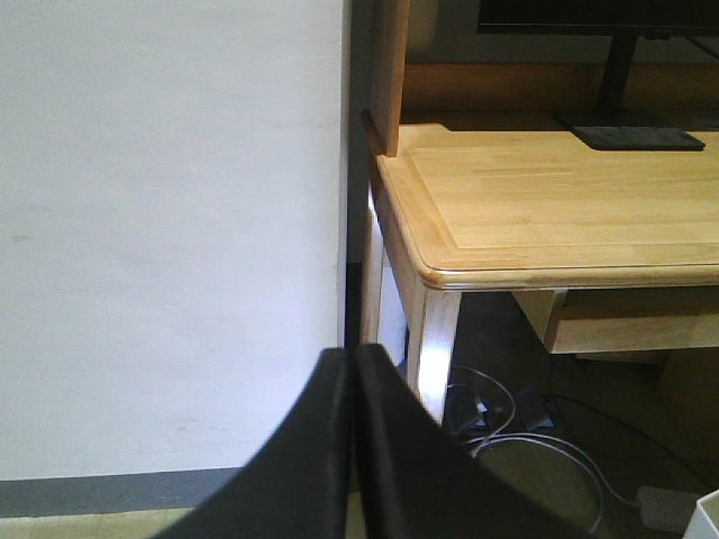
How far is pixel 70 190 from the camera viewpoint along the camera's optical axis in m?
0.75

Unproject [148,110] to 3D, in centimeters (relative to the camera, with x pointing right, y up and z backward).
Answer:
(-25.3, 17.2, -71.0)

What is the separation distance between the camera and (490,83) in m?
0.96

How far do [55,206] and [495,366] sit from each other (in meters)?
1.15

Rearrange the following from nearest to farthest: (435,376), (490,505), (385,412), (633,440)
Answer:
(490,505) → (385,412) → (435,376) → (633,440)

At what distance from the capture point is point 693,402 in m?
1.30

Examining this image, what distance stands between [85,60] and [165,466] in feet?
2.34

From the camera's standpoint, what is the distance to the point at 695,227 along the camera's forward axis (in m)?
0.61

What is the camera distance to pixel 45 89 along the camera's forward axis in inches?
26.97

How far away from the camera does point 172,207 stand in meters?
0.78

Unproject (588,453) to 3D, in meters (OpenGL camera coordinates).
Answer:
(0.542, -0.470, -1.272)

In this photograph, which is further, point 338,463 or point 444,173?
point 444,173

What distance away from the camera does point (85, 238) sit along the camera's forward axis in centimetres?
78.9

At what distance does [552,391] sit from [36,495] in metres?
1.16

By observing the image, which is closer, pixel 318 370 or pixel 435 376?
pixel 318 370

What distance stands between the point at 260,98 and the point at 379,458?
68.3 centimetres

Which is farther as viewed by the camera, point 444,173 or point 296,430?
point 444,173

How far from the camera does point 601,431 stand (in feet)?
4.35

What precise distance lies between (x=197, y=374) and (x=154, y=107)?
0.45 metres

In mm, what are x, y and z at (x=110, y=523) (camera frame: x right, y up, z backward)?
(-433, -508, -1025)

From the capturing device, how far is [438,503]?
0.212 ft

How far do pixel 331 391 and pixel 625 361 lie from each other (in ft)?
5.40

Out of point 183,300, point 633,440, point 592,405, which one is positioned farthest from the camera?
point 592,405
